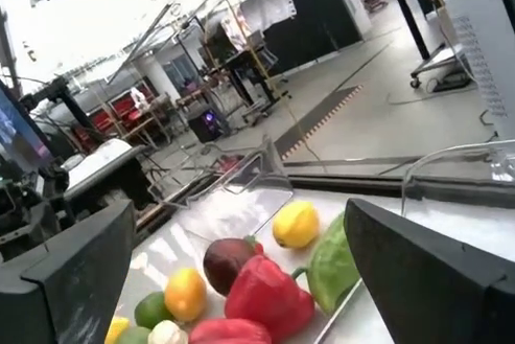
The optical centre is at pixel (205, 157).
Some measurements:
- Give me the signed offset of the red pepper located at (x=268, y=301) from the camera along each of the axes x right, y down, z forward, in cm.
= (5.4, 12.9, 30.4)
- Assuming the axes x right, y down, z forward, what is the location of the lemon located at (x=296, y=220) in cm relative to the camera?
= (10.6, 7.5, 41.1)
